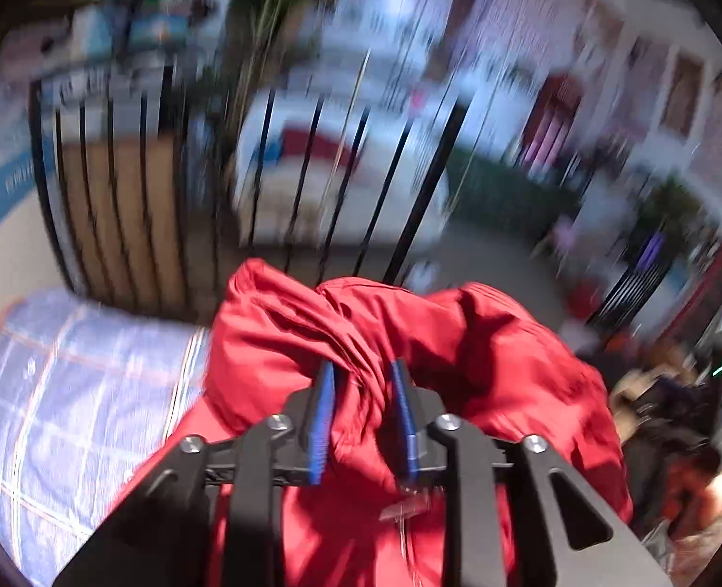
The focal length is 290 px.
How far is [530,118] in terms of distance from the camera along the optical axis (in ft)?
7.112

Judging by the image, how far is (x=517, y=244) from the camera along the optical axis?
2.560 m

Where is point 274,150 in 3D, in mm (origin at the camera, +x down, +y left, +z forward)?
(-753, 458, 1360)

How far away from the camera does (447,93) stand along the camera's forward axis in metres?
2.009

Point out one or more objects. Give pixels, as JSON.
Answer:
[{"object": "red jacket", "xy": [456, 343]}, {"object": "pale blue checked cloth", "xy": [77, 387]}, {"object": "black barred railing", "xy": [346, 181]}]

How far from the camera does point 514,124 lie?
7.366ft

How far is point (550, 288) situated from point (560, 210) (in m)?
1.092

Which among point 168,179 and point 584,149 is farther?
point 584,149

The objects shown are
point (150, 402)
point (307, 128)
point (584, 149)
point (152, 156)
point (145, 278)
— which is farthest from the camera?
point (584, 149)

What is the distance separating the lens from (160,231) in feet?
2.492

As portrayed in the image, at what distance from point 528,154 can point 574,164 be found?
56.5cm

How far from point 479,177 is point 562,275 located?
123.9 cm

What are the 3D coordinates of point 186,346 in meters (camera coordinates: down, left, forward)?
(0.085, 0.283, 0.407)

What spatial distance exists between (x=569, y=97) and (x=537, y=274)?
2.014 m

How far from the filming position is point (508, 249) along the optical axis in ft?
7.832

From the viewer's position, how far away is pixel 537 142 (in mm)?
2316

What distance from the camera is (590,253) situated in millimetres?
2134

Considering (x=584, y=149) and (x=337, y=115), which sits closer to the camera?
(x=337, y=115)
